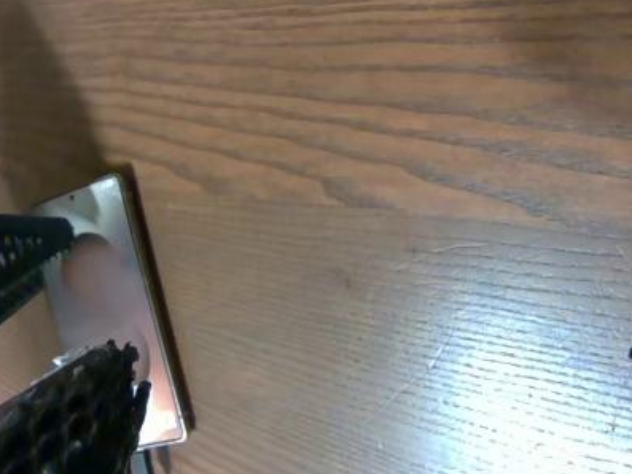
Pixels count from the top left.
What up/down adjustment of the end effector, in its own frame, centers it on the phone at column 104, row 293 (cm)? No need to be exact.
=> 12 cm down.
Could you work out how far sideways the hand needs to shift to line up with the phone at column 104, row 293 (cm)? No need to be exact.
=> 17 cm left.
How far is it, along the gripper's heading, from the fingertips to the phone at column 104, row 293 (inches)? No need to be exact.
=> 8 in.
